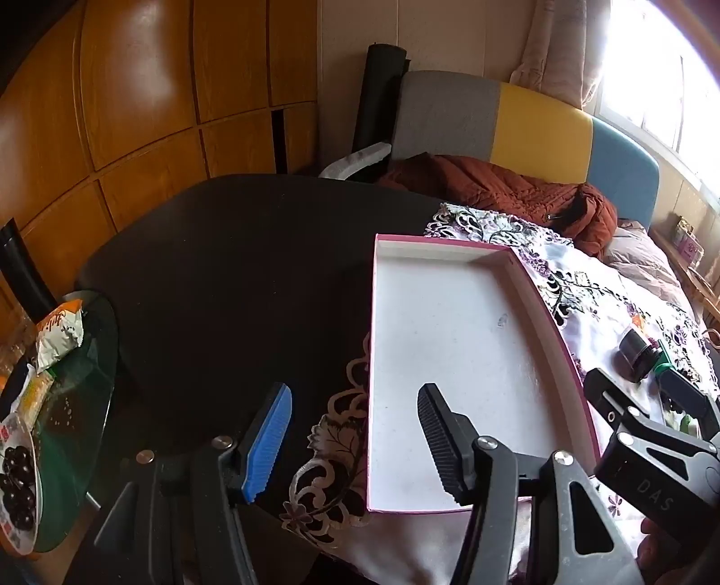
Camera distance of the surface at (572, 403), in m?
About 0.178 metres from the camera.
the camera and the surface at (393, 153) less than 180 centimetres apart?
yes
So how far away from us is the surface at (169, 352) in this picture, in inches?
Looks like 9.7 inches.
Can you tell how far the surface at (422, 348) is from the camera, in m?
It's 0.243 metres away.
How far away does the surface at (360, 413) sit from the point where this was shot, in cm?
Roughly 20.2 centimetres.
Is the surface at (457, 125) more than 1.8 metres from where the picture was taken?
no
